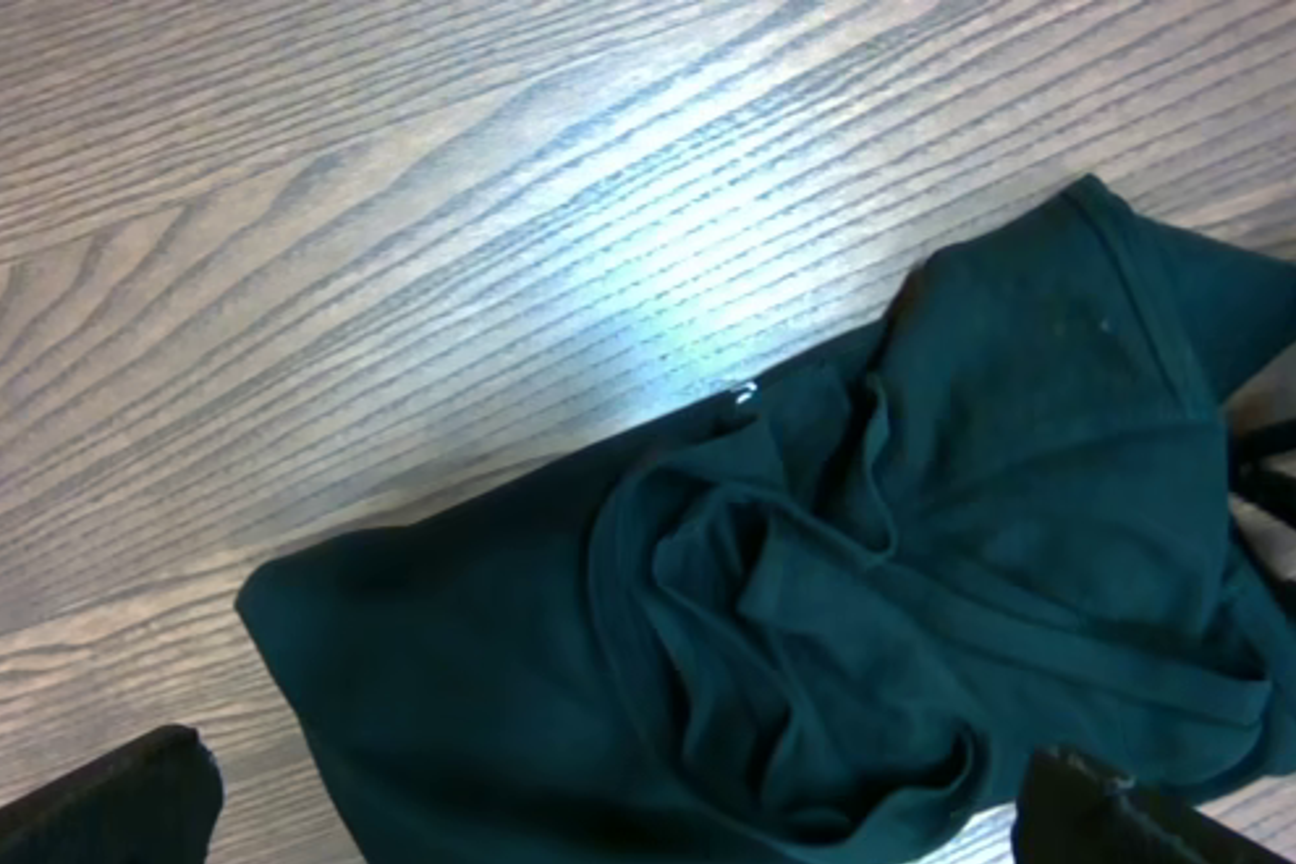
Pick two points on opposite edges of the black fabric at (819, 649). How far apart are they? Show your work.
True size ≈ 30.4 cm
Edges: (370, 862), (1223, 459)
Apparent size = √((1223 − 370)² + (862 − 459)²) = 943 px
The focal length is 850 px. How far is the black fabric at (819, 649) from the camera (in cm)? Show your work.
Depth = focal length × true size ÷ apparent size = 850 × 30.4 ÷ 943 = 27.4 cm
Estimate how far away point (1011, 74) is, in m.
0.303
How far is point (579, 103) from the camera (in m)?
0.298
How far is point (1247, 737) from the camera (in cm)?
26.4
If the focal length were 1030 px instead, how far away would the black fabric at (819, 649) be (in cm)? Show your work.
Depth = focal length × true size ÷ apparent size = 1030 × 30.4 ÷ 943 = 33.2 cm
